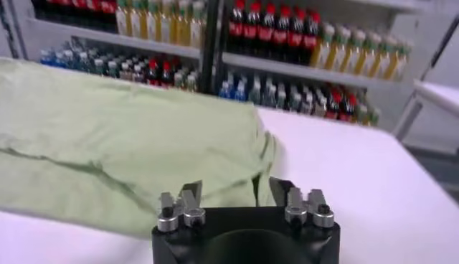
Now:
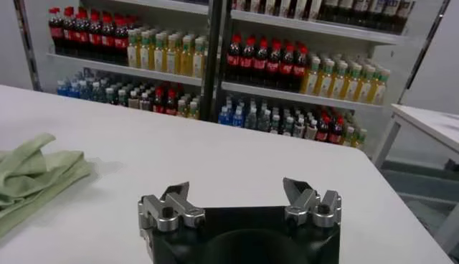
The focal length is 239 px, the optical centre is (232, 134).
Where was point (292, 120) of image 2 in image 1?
[299, 98]
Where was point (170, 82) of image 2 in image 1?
[165, 54]
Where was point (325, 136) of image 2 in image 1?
[336, 116]
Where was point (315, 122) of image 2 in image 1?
[324, 100]
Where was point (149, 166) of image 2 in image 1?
[123, 153]
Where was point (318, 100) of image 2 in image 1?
[329, 76]
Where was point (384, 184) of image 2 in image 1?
[425, 178]
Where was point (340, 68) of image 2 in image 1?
[356, 40]
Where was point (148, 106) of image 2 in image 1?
[141, 80]
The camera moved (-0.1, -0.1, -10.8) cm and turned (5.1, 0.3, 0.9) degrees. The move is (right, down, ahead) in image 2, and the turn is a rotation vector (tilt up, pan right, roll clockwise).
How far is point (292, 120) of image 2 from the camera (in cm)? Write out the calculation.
Match in image 1: (299, 98)
Lens distortion: small
Corrected for the turn = (299, 98) rotated by (-5.1, -0.3, -0.9) degrees = (297, 119)
Parallax in x = 297 - 292 = 5 px, too small to triangulate
Depth: about 135.5 cm
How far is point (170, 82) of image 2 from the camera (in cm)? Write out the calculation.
Match in image 1: (165, 54)
Lens distortion: small
Corrected for the turn = (165, 54) rotated by (-5.1, -0.3, -0.9) degrees = (164, 78)
Parallax in x = 164 - 170 = -6 px, too small to triangulate
Depth: about 151.5 cm
